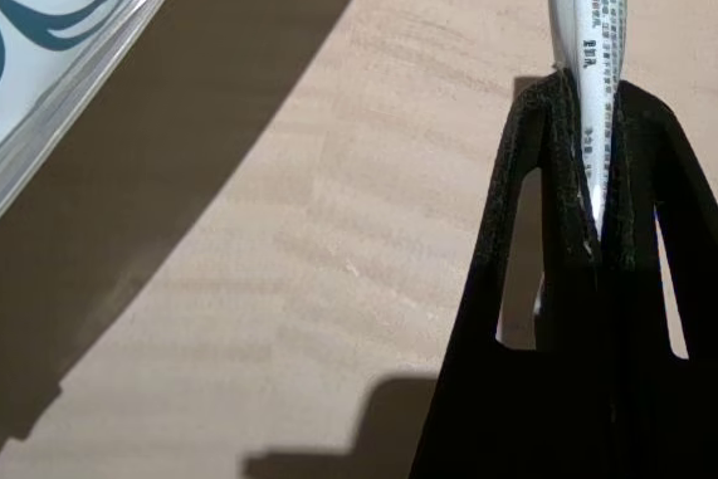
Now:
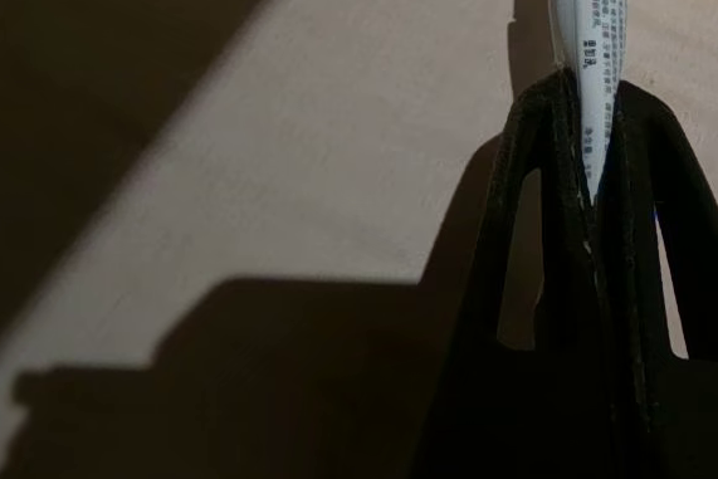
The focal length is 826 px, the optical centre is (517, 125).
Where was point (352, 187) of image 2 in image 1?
out of view
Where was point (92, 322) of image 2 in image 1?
out of view
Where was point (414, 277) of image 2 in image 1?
out of view
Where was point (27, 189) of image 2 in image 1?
out of view
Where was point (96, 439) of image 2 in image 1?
out of view
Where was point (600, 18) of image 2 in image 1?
moved
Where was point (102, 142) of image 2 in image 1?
out of view
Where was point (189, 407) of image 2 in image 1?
out of view
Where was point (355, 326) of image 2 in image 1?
out of view
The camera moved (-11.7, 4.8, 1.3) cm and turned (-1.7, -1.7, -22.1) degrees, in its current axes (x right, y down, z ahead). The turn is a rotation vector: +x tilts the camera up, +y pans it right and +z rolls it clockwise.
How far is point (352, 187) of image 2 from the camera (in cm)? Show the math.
Same point in image 1: out of view, so can't triangulate
Estimated depth ~ 13.5 cm
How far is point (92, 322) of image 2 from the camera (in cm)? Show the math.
Same point in image 1: out of view, so can't triangulate
Estimated depth ~ 12.1 cm
